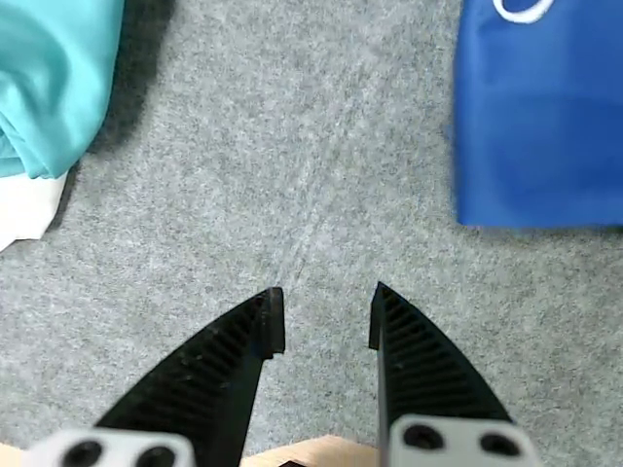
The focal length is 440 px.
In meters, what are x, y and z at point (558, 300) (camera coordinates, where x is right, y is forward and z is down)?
(0.145, 0.249, 0.040)

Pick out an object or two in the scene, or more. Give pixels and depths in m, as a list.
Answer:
- teal shirt (49, 88): 0.180 m

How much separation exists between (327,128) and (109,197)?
0.389 feet

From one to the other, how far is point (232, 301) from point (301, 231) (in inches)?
2.26

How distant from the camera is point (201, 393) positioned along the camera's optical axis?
0.291 feet

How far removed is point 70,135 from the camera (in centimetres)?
19.0

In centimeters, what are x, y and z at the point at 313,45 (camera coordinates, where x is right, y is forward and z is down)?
(0.7, 20.7, -8.6)

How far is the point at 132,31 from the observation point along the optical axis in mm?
207

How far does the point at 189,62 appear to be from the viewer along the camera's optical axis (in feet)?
0.69

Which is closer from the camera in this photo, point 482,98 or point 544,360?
point 482,98

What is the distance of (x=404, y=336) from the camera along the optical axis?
10.6 cm

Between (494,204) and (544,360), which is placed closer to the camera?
(494,204)

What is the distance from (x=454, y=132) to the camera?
0.22 m

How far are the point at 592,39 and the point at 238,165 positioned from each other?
0.17m

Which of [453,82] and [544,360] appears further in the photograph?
[544,360]

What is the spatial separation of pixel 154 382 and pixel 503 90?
0.644 feet

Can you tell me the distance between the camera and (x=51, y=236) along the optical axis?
0.24 metres

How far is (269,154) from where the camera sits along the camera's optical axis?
0.734 feet
